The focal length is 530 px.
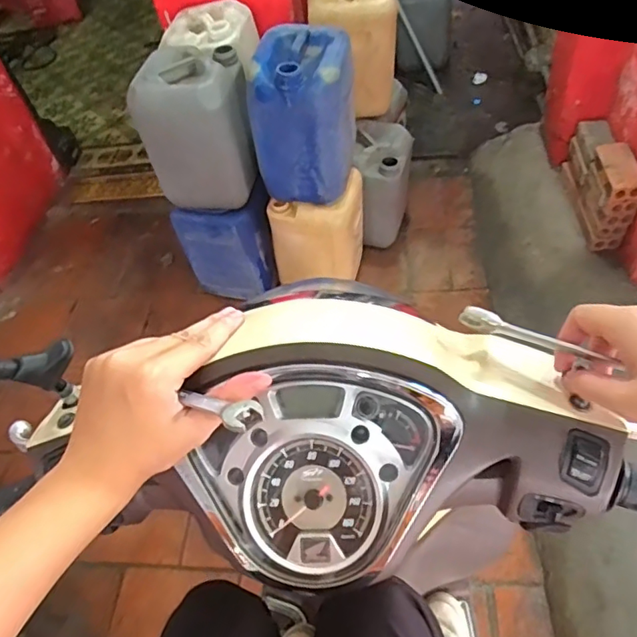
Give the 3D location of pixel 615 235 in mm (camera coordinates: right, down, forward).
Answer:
(951, -266, 1683)

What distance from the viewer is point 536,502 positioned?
1.165 feet

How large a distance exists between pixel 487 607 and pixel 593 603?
222 mm

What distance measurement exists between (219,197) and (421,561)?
1141mm

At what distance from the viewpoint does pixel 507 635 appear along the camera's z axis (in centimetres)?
115.4

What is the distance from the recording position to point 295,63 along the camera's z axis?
4.170 feet

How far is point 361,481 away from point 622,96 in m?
1.86

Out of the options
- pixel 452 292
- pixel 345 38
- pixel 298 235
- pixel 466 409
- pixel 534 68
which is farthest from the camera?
pixel 534 68

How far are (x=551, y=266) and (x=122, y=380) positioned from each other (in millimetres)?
1688

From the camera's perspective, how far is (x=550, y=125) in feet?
6.33

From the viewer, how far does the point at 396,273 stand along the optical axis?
1902 millimetres

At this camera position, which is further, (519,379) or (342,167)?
(342,167)

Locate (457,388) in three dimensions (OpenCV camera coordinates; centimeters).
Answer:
(9.2, 4.7, 34.9)

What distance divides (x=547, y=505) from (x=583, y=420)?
61 mm

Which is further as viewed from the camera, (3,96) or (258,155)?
(3,96)

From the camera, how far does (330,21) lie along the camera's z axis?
1566mm

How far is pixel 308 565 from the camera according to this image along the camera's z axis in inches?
14.26

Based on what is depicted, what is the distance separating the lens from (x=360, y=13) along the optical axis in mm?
1523

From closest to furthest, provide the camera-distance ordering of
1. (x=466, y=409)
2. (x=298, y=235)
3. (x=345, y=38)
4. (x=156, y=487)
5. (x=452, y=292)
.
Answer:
1. (x=466, y=409)
2. (x=156, y=487)
3. (x=345, y=38)
4. (x=298, y=235)
5. (x=452, y=292)

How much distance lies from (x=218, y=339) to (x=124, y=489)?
113mm

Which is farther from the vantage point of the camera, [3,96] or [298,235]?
[3,96]

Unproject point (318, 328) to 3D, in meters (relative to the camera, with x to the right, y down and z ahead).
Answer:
(0.000, 0.007, 0.399)

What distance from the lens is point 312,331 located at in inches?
15.68
